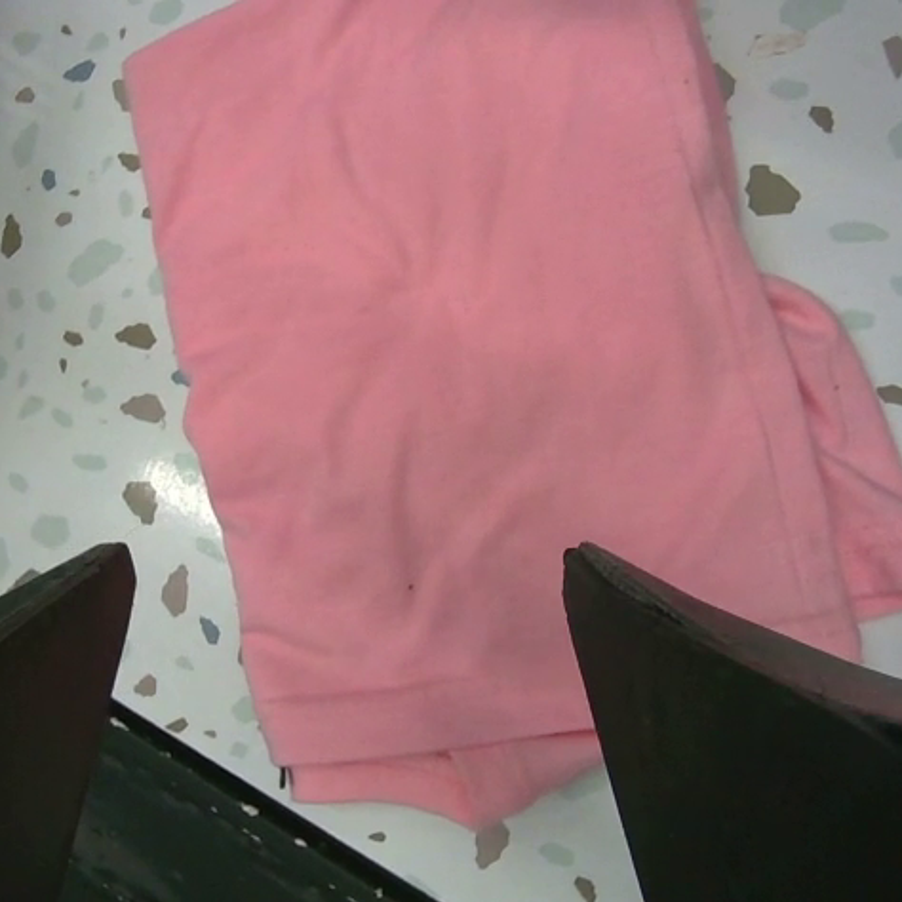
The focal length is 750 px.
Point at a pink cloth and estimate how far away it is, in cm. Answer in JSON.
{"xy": [488, 381], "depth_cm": 25.9}
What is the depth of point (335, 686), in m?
0.269
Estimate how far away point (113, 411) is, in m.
0.318
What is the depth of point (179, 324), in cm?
29.9
